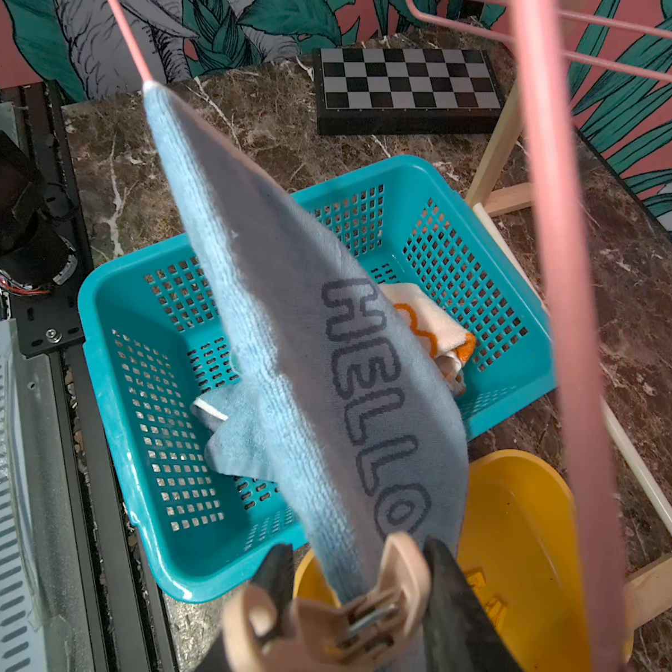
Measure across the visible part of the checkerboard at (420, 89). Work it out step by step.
True span ≈ 26.9 cm
Edges: (317, 91), (499, 89)
Span in pixels = sqrt((499 - 317)^2 + (91 - 89)^2) = 182 px
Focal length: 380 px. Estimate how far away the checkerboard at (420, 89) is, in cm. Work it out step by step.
Depth = focal length * true span / span in pixels = 380 * 26.9 / 182 = 56.2 cm
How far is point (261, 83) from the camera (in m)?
0.571
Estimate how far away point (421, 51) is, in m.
0.580
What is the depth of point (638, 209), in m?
0.517
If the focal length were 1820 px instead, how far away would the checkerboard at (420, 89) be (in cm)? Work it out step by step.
Depth = focal length * true span / span in pixels = 1820 * 26.9 / 182 = 269.0 cm
